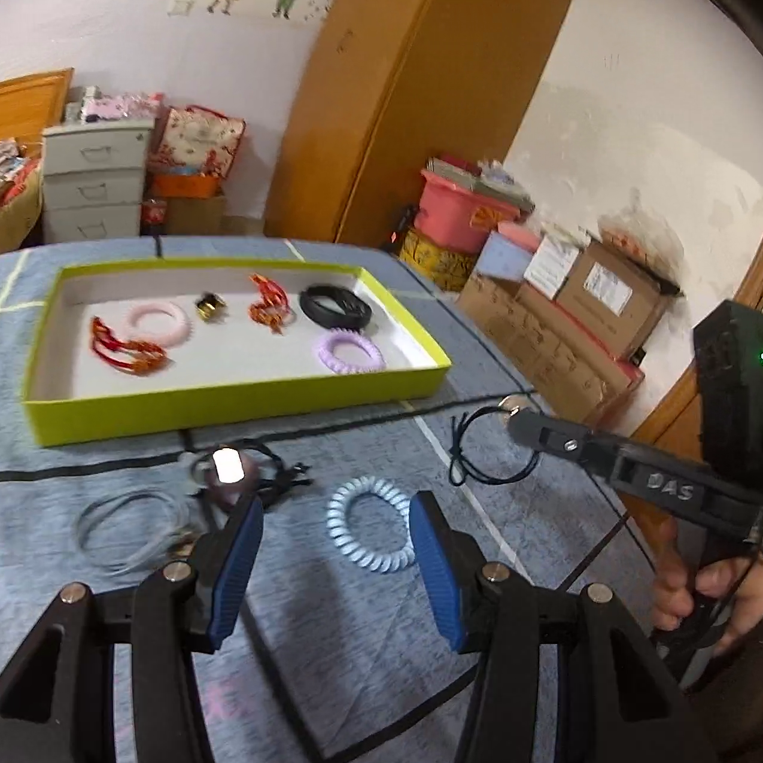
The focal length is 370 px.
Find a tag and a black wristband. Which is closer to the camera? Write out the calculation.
Tag: pixel (603, 284), depth ≈ 70.2 cm
Black wristband: pixel (357, 313), depth ≈ 30.7 cm
Comparison: 30.7 < 70.2
Closer: black wristband
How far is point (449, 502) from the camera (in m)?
0.214
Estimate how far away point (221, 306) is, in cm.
28.2
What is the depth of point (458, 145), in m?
0.945
